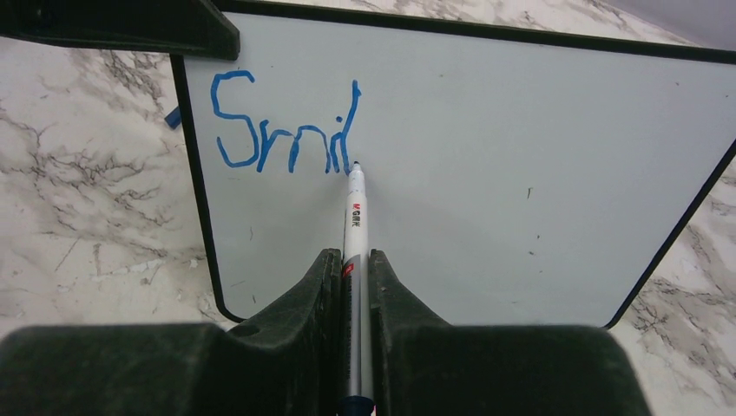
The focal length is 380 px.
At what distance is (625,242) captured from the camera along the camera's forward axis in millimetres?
242

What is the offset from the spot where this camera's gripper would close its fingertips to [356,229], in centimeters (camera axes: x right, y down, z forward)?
(0.0, -1.1, 0.1)

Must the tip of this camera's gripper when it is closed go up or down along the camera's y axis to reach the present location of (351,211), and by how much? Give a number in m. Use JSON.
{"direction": "up", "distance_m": 0.018}

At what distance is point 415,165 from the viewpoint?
20.6 cm

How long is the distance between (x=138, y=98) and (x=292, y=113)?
0.25 meters

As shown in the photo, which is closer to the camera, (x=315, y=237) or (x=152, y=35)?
(x=152, y=35)

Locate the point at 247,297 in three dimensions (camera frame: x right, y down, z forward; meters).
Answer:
(-0.084, 0.060, 0.259)

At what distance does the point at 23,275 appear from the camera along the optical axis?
0.932ft

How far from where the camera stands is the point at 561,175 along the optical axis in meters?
0.21

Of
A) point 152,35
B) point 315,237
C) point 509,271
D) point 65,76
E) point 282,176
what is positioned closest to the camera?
point 152,35

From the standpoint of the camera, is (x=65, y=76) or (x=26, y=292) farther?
(x=65, y=76)

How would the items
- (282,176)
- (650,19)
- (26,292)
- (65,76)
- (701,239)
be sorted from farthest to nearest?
(650,19)
(701,239)
(65,76)
(26,292)
(282,176)

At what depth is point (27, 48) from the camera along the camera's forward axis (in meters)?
0.35

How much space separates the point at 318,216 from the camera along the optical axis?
0.732 ft

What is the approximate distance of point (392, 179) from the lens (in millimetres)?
211

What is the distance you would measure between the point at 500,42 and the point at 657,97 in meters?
0.09

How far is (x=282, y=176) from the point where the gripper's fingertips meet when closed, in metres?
0.08

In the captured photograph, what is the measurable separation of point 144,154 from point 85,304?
13.2cm

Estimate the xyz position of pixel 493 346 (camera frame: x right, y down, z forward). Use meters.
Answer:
(0.011, 0.012, 0.034)

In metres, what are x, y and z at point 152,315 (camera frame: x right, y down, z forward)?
(-0.167, 0.081, 0.286)

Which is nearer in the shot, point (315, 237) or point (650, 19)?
point (315, 237)

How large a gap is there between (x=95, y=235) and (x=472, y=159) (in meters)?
0.30

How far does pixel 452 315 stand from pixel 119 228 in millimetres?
275

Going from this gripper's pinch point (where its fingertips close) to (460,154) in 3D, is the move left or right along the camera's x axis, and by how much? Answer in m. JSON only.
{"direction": "right", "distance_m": 0.054}

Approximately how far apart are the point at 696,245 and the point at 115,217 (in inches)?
21.28

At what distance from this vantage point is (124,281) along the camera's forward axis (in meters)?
0.29

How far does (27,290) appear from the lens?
28.1 cm
